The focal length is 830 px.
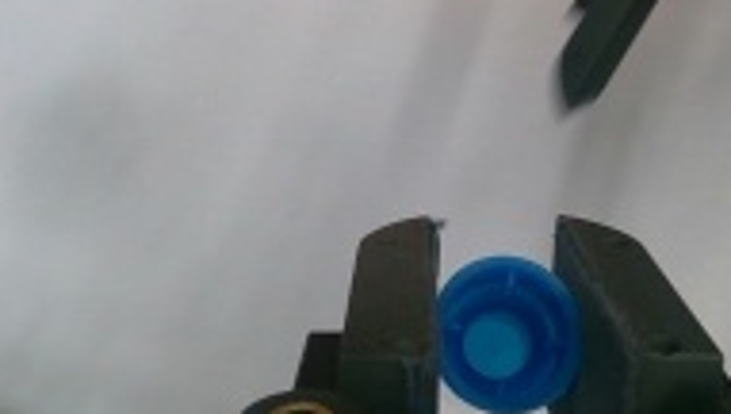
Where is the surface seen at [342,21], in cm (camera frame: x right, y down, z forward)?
(-0.8, -7.1, 32.2)

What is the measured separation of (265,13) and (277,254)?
98mm

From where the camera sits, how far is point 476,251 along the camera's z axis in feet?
0.94

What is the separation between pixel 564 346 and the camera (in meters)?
0.09

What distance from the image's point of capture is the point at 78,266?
0.956 feet

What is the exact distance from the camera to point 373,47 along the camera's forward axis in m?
0.32

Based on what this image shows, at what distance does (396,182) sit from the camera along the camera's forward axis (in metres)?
0.30

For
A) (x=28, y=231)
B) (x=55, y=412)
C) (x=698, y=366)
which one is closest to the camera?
(x=698, y=366)

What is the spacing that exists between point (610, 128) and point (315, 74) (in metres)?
0.11

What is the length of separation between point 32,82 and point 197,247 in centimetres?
9.3

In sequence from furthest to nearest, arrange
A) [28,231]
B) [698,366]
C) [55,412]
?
[28,231]
[55,412]
[698,366]

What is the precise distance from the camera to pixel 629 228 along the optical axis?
288 millimetres

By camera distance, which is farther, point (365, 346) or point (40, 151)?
point (40, 151)

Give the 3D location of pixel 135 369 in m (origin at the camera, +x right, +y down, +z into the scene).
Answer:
(-0.075, 0.054, 0.277)

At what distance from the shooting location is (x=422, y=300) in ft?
0.29

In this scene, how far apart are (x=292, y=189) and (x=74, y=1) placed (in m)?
0.12

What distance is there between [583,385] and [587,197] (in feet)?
0.69

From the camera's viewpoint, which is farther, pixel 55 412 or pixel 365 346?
pixel 55 412

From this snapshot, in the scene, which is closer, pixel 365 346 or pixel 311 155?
pixel 365 346

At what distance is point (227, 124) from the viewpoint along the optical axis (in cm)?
30.8

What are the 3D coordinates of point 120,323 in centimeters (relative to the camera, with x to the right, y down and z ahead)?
(-8.2, 3.9, 28.3)

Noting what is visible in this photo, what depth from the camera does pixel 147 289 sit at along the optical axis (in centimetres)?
28.7
